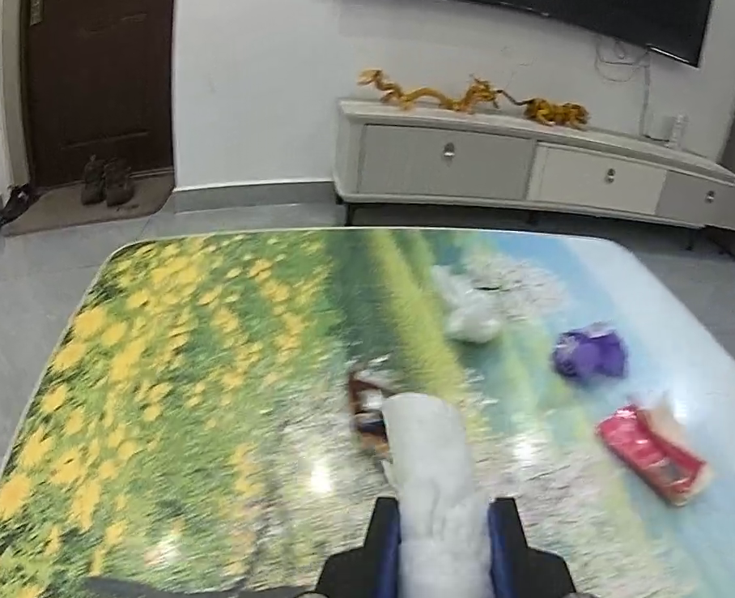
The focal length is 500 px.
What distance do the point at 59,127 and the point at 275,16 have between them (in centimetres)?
134.0

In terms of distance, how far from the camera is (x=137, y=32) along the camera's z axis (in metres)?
1.908

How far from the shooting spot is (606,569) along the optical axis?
0.204 meters

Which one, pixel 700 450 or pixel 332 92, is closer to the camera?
pixel 700 450

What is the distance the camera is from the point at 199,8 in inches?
57.06

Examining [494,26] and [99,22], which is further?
[99,22]

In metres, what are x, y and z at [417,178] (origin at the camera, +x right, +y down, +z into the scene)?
(0.153, -0.396, 1.594)

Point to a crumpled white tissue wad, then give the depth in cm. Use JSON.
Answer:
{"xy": [434, 484], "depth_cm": 11.2}

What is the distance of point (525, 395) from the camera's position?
1.048ft

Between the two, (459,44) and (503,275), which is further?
(459,44)

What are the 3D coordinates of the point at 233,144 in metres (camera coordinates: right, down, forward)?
(-0.505, -0.579, 1.747)

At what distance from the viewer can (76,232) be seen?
5.538 feet

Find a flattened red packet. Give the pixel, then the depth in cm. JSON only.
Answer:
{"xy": [652, 464], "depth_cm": 24.3}

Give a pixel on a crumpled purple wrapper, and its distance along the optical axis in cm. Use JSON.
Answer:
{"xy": [588, 355], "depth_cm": 31.9}

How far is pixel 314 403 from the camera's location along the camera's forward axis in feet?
1.006

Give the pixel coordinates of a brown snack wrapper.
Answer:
(369, 407)

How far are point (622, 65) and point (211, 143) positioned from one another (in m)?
1.645

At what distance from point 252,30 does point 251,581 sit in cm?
174.0

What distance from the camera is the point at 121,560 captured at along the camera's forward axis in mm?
204

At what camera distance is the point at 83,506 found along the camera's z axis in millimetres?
228

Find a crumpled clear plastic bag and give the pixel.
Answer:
(470,314)

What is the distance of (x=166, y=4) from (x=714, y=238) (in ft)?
9.407
